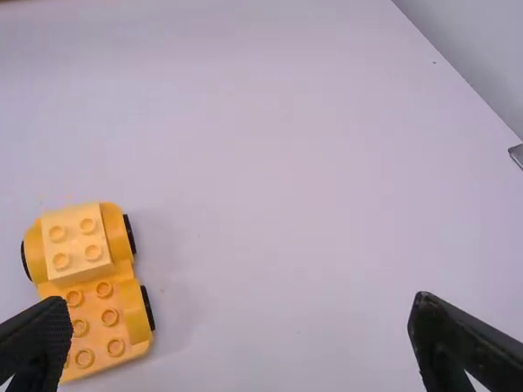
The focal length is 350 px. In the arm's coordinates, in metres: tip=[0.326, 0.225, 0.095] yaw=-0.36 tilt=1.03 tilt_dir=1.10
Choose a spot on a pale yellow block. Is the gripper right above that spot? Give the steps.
Pale yellow block: pixel (76, 241)
Where the gripper would land: (200, 364)
Error right in the picture ≈ -0.074 m
Error up in the picture ≈ 0.055 m
Picture right, in the arm's axes = (cos(yaw), sin(yaw)) = (cos(-0.36), sin(-0.36)) = (0.936, -0.352)
Picture up, in the arm's axes = (-sin(yaw), cos(yaw)) = (0.352, 0.936)
Move = error right × picture right + error up × picture up = -0.074 × (0.936, -0.352) + 0.055 × (0.352, 0.936) = (-0.050, 0.078) m
Goal = tip + move = (0.326, 0.225) + (-0.050, 0.078) = (0.276, 0.303) m
Distance to move = √((-0.050)² + 0.078²) = 0.093 m
Lined up (within 0.02 m)? 0.093 ≥ 0.02, so no
